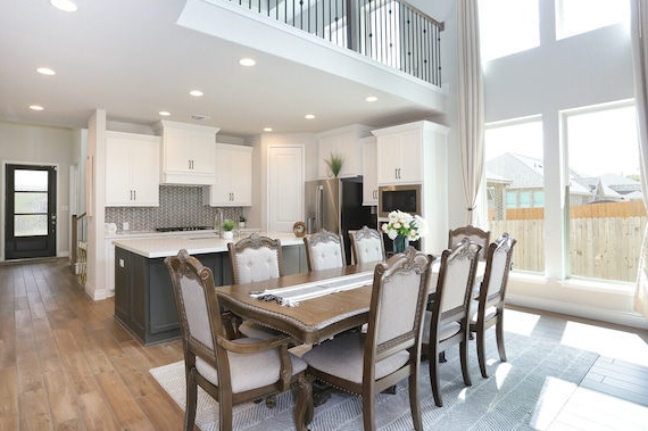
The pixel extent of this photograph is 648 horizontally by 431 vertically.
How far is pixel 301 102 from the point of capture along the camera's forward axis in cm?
464

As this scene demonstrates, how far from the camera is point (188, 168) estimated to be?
19.3ft

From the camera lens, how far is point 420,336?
2.10m

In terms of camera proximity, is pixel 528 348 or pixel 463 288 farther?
pixel 528 348

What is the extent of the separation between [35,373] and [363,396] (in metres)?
2.55

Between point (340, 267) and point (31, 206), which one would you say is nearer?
point (340, 267)

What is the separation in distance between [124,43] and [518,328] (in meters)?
4.43

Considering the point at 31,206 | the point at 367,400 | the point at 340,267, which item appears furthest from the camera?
the point at 31,206

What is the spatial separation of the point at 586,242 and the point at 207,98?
474 centimetres

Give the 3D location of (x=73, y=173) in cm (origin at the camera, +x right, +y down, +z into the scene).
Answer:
(-598, -101, 895)

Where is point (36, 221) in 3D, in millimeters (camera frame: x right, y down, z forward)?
(-6727, 128, 8819)

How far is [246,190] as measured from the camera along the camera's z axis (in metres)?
6.85

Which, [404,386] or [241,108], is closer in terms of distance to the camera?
[404,386]

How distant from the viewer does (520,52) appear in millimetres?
4679

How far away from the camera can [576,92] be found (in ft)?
13.9

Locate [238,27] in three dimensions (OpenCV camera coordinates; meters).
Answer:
(-0.68, -1.50, 2.97)

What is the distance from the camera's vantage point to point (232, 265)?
273cm

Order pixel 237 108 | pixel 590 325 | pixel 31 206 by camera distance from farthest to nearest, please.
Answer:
pixel 31 206, pixel 237 108, pixel 590 325

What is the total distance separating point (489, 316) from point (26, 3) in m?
3.79

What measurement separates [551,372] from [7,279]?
7908 millimetres

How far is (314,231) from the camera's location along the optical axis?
6.26 m

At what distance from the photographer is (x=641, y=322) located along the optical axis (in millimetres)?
3826

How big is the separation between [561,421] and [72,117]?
634 cm
